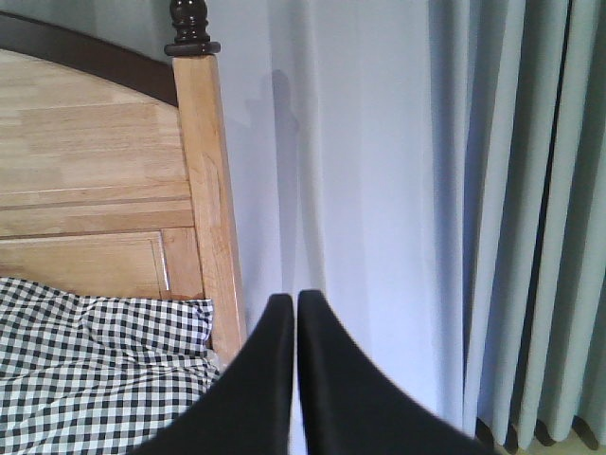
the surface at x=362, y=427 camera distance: 6.4 cm
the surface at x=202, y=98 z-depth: 77.8 cm
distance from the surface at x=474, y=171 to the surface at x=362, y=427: 104.0 cm
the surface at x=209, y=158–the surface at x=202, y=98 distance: 10.2 cm
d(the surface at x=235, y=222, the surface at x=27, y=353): 40.0 cm
